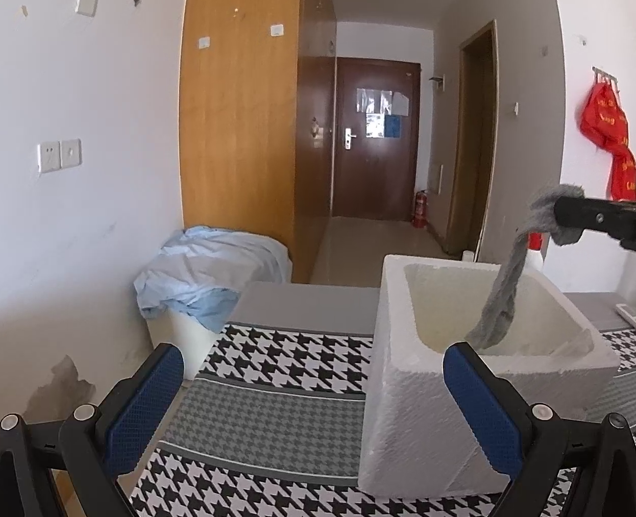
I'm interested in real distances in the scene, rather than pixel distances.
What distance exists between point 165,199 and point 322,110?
155.6 cm

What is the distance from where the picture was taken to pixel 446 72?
2.717 m

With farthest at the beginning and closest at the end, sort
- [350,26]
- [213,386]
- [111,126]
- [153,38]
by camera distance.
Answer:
[350,26], [153,38], [111,126], [213,386]

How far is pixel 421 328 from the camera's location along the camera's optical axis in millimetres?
315

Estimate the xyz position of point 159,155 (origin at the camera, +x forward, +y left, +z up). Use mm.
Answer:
(1223, 707, 456)

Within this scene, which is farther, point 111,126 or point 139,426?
point 111,126

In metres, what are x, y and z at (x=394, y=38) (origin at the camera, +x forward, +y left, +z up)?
(3.095, -0.956, 2.707)

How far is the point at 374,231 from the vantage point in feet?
11.496

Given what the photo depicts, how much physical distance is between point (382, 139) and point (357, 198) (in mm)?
815

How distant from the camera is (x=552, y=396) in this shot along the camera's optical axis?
14.7 centimetres

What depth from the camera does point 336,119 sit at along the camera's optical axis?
3565mm

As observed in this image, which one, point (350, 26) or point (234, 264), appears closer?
point (234, 264)

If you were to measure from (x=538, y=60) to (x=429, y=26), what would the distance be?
8.233 ft

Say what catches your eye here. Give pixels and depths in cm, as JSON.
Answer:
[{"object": "cloth", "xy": [507, 286], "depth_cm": 17.4}, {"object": "houndstooth-covered table", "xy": [269, 414], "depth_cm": 31.1}, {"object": "white foam box", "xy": [417, 409], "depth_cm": 16.2}]

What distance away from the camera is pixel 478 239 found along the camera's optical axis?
2.320m

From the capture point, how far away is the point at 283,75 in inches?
47.94

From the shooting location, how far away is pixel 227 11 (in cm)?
110.2

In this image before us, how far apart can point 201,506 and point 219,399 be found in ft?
0.459
